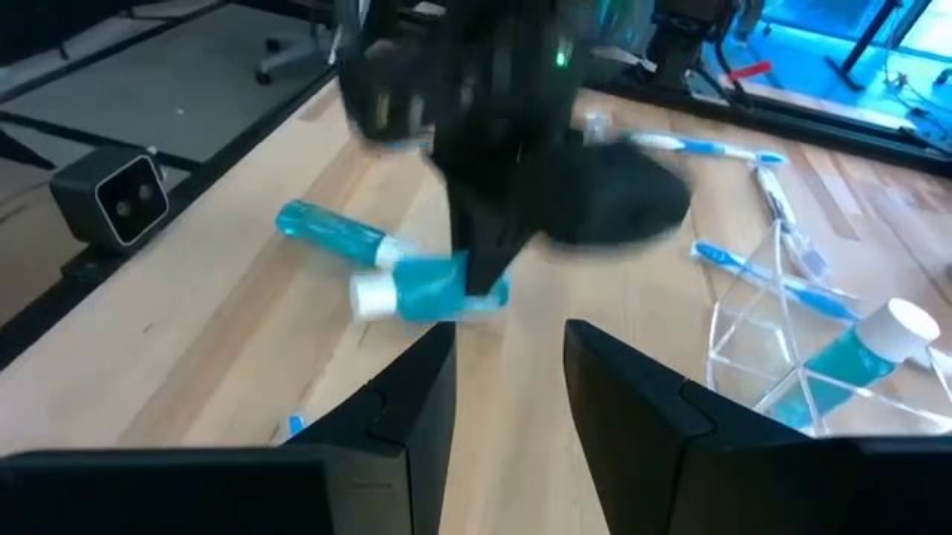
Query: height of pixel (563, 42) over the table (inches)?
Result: 6.6
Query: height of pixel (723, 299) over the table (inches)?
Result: 0.0
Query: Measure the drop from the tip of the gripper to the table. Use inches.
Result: 5.7
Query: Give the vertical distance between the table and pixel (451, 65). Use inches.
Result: 6.2
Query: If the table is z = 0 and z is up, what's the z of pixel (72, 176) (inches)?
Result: 2.1
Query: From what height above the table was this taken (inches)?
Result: 9.1
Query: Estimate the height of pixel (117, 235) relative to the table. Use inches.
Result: 0.9
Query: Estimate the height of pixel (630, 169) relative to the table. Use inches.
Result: 5.9
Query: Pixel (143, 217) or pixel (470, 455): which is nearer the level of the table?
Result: pixel (470, 455)
